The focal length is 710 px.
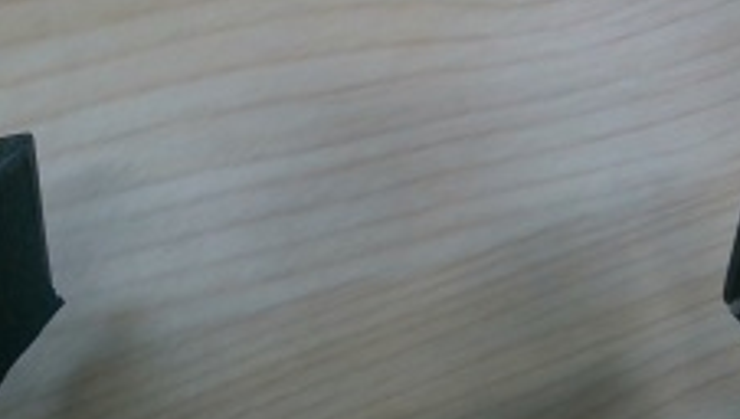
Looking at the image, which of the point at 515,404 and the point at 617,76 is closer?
the point at 515,404

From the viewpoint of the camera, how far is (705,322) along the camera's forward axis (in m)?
0.122

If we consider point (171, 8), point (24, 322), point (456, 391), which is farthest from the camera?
point (171, 8)

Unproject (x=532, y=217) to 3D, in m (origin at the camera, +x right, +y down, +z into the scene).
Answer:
(0.028, 0.001, 0.126)

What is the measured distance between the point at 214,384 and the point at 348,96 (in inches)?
2.20

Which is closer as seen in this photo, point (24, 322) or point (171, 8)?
point (24, 322)

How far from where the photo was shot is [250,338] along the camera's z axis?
4.46 inches

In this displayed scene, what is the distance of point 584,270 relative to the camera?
0.404 feet

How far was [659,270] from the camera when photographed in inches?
4.90

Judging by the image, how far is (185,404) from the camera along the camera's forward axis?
0.109 metres

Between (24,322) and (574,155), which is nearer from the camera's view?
(24,322)

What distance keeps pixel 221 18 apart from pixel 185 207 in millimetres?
40

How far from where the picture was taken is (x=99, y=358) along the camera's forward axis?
110 mm

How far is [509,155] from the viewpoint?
0.426ft

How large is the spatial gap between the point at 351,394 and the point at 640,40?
89mm

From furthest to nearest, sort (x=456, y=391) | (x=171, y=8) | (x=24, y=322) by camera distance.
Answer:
(x=171, y=8) → (x=456, y=391) → (x=24, y=322)

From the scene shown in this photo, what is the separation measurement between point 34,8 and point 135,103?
3.1cm

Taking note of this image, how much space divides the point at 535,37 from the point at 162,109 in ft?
0.241

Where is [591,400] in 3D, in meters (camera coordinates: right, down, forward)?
(0.034, 0.029, 0.115)

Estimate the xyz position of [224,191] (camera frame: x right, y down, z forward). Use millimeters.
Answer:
(-25, -3, 122)

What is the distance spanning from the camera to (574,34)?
0.141 m

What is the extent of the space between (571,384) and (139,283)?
7.0cm

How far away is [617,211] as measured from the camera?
12.8 centimetres
